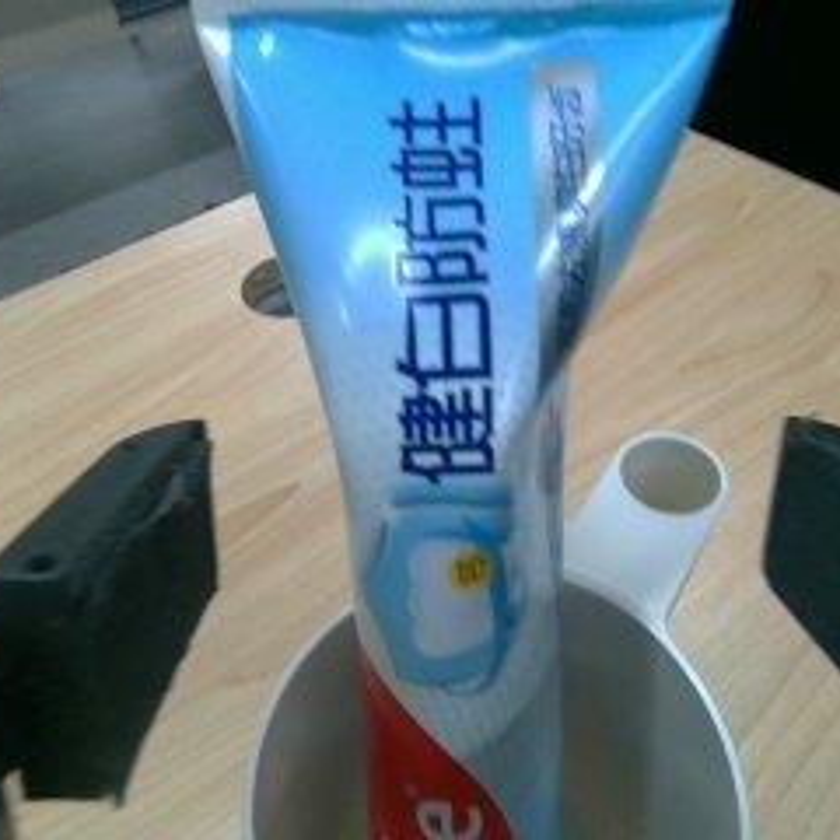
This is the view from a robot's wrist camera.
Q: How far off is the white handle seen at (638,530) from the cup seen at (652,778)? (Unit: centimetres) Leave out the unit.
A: 4.7
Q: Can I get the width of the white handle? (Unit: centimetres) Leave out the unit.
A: 2.1
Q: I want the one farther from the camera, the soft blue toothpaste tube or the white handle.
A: white handle
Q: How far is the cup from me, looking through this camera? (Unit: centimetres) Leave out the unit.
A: 14.1
